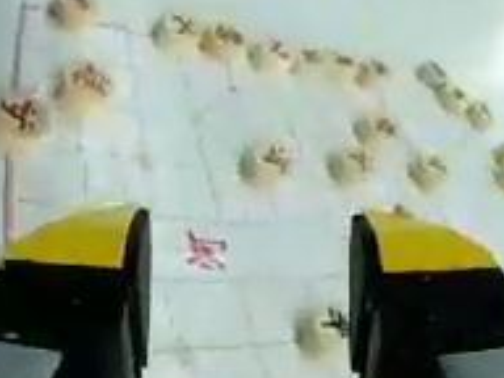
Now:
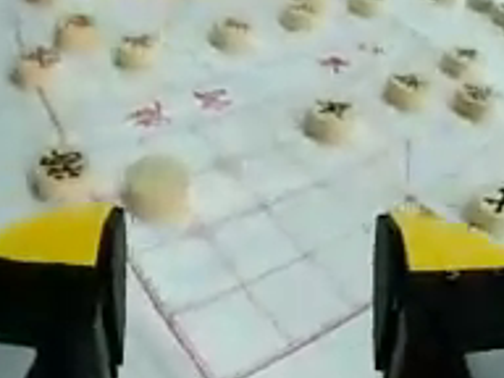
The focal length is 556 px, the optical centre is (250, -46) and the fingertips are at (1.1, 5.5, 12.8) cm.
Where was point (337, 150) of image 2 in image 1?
[317, 374]
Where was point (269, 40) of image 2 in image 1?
[303, 187]
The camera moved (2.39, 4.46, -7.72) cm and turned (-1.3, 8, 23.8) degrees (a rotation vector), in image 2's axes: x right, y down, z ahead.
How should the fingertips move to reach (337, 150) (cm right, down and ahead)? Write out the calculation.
Same point in image 1: (317, 374)
Lens distortion: too large to triangulate
Depth ~ 25.8 cm
Right of the camera ~ 4.2 cm
Down from the camera ~ 9.7 cm
Offset = (right, down, depth) - fingertips = (4.2, 9.7, 25.8) - (1.1, 5.5, 12.8) = (3.1, 4.2, 13.0) cm
If I closed now, would that point be between the fingertips? no
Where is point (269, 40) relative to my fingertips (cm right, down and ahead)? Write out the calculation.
Same point in image 1: (303, 187)
Lens distortion: too large to triangulate
Depth ~ 35.0 cm
Right of the camera = (x - centre x) * depth / focal length = (269 - 250) * 35.0 / 556 = 1.2 cm
Down from the camera = (y - centre y) * depth / focal length = (40 - (-46)) * 35.0 / 556 = 5.4 cm
Offset = (right, down, depth) - fingertips = (1.2, 5.4, 35.0) - (1.1, 5.5, 12.8) = (0.1, -0.1, 22.2) cm
If I closed now, would that point be between the fingertips? no
